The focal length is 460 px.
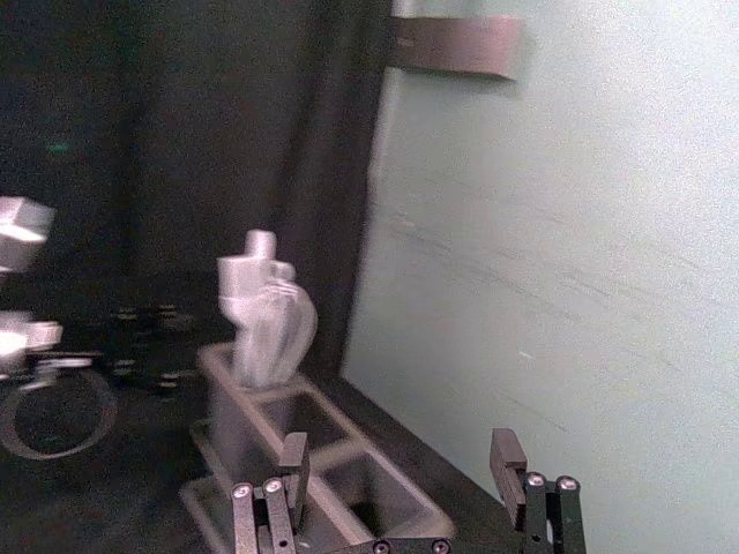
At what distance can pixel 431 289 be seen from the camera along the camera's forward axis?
3.001ft

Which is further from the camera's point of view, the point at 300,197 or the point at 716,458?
the point at 300,197

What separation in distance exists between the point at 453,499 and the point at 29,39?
2.726 feet

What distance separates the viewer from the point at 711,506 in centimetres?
61.7

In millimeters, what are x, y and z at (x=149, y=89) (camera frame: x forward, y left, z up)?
(747, 363, 313)

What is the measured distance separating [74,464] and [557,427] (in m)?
0.687

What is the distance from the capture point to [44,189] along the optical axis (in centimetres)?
71.5

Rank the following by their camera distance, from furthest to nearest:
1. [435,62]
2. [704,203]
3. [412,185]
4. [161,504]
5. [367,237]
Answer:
[367,237]
[412,185]
[435,62]
[704,203]
[161,504]

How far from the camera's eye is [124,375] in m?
0.423

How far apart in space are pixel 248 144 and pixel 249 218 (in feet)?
0.489

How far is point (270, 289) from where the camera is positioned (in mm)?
344

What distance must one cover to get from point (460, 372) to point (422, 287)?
0.601 feet

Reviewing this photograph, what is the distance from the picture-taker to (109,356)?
427 millimetres

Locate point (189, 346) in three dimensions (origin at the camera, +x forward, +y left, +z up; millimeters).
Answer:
(685, 270, -104)

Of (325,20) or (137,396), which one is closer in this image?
(137,396)

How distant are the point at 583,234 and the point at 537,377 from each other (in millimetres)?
254

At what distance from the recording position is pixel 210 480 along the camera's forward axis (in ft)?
1.430

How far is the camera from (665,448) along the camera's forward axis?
2.128ft

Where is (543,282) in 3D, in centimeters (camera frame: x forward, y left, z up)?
(74.9, -28.8, -0.7)

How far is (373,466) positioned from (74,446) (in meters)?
0.339

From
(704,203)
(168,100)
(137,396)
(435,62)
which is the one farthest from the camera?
(435,62)

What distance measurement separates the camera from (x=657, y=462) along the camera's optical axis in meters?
0.658

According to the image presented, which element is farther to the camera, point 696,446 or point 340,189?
point 340,189
